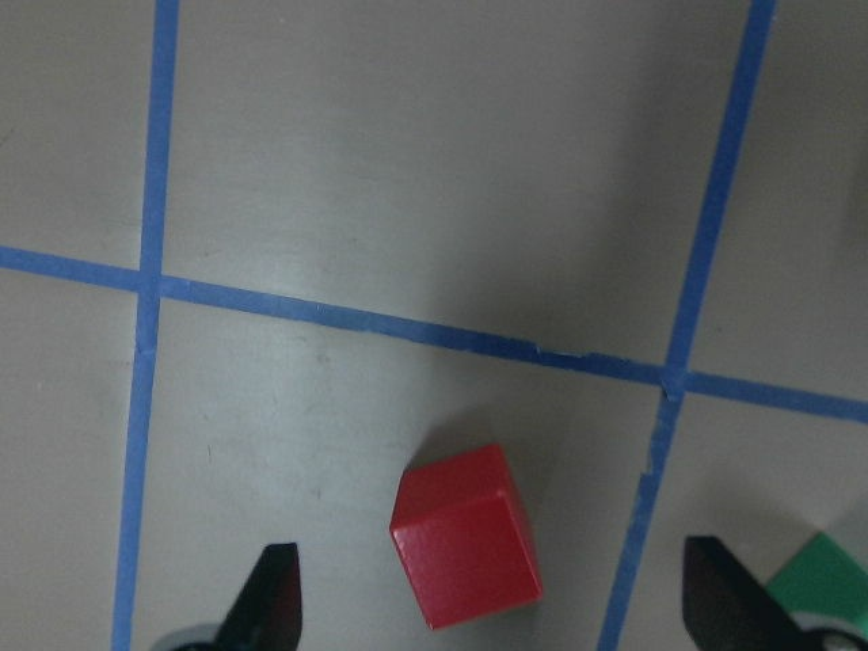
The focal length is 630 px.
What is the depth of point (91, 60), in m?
0.26
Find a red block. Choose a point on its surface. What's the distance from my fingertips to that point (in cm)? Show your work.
Where the fingertips would meet: pixel (486, 553), depth ≈ 16.0 cm
Red block: pixel (459, 528), depth ≈ 23.9 cm
Forward = object depth - fingertip depth = 23.9 - 16.0 = 7.9 cm
Right of the fingertips ≈ -0.4 cm
Down from the fingertips ≈ 1.9 cm
Straight-line distance = sqrt(forward^2 + right^2 + down^2) = sqrt(7.9^2 + (-0.4)^2 + 1.9^2) = 8.1 cm
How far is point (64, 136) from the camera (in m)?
0.26
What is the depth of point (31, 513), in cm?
30.0
